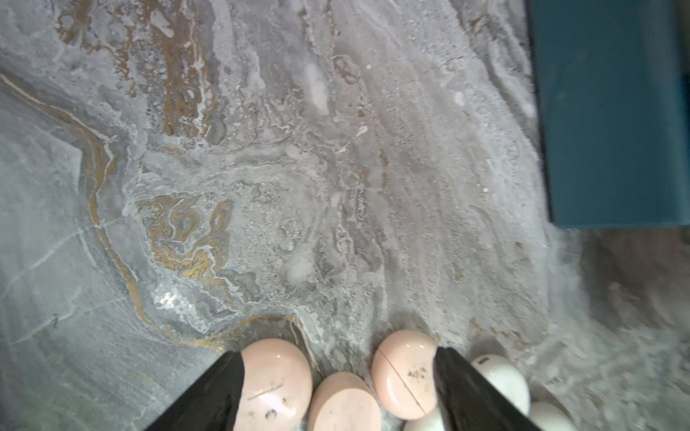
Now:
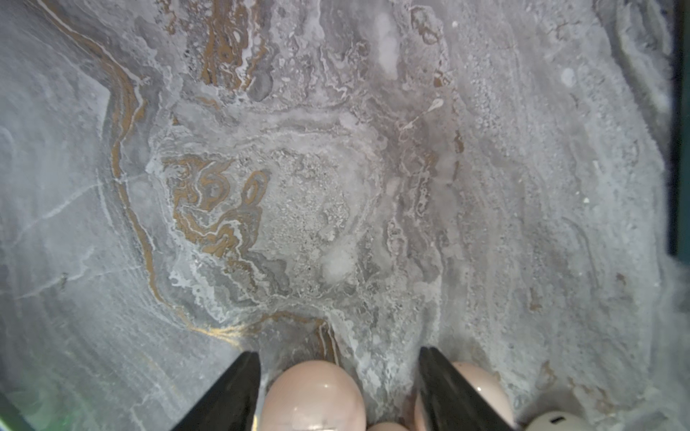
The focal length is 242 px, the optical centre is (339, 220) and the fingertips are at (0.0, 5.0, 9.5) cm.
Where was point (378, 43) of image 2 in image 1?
[310, 88]
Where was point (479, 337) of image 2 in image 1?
[419, 308]
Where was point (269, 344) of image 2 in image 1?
[248, 344]
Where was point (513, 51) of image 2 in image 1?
[416, 83]
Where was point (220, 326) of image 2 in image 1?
[204, 336]
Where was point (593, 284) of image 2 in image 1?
[499, 253]
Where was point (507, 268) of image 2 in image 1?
[433, 250]
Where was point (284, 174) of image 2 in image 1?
[245, 201]
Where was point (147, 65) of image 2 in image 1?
[113, 125]
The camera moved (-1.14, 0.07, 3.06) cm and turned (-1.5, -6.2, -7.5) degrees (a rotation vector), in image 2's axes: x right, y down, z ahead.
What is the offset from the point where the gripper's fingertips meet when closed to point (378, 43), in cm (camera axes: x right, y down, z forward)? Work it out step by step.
In image 1: (310, 88)
Lens distortion: small
Corrected for the turn = (310, 88) rotated by (1.5, 6.2, 7.5) degrees = (354, 79)
Parallax in y = 79 - 43 = 36 px
Pixels from centre = 79 - 220 = -141 px
Depth = (focal length · move down - pixels from centre · move ahead) / parallax = (242 · 0.07 - (-141) · 3.06) / 36 = (16.94 - (-431.46)) / 36 = 448.4 / 36 = 12.5 cm
Right of the camera ≈ 2.0 cm
Down from the camera ≈ -8.6 cm
From the fingertips = (right, down, depth) - fingertips = (2.0, -8.6, 12.5) - (0.0, 5.0, 9.5) = (2.0, -13.6, 3.0) cm
Between the fingers? no
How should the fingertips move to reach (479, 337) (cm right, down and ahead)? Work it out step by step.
In image 1: (419, 308)
Lens distortion: small
Corrected for the turn = (419, 308) rotated by (1.5, 6.2, 7.5) degrees = (436, 316)
Parallax in x = 436 - 479 = -43 px
Pixels from centre = 436 - 339 = 97 px
Depth = (focal length · move right - pixels from centre · move ahead) / parallax = (242 · (-1.14) - 97 · 3.06) / (-43) = (-275.88 - 296.82) / (-43) = -572.7 / (-43) = 13.3 cm
Right of the camera ≈ 7.7 cm
Down from the camera ≈ 6.1 cm
From the fingertips = (right, down, depth) - fingertips = (7.7, 6.1, 13.3) - (0.0, 5.0, 9.5) = (7.7, 1.1, 3.8) cm
Between the fingers? no
